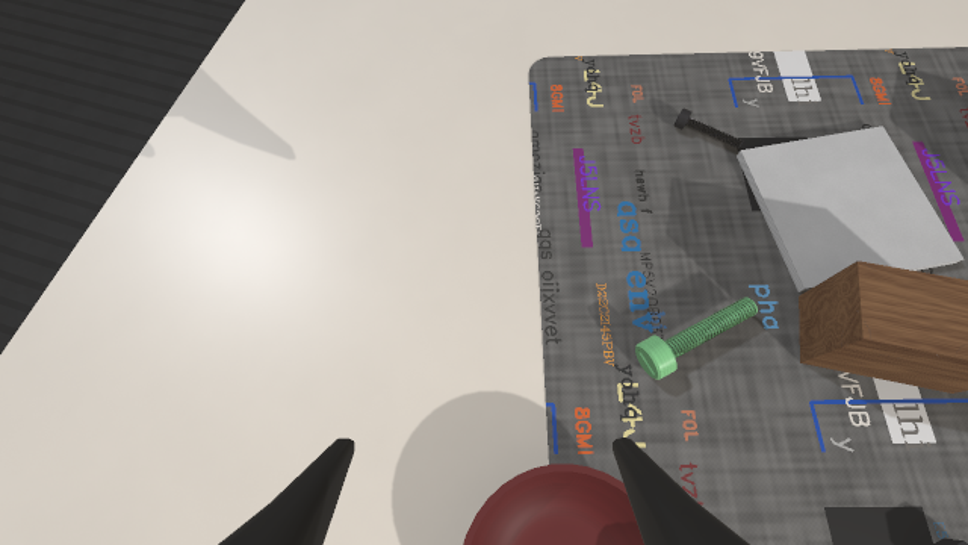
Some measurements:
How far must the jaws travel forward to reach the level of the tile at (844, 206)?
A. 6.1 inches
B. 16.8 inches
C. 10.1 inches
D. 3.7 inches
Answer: A
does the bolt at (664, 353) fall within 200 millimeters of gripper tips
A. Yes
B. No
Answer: A
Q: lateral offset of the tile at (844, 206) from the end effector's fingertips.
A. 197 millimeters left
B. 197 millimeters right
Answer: B
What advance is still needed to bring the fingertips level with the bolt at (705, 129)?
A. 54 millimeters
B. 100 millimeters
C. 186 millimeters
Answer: C
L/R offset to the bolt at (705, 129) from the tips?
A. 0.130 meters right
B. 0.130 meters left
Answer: A
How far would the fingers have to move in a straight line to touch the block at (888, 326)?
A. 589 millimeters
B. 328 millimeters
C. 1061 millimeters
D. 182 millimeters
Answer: D
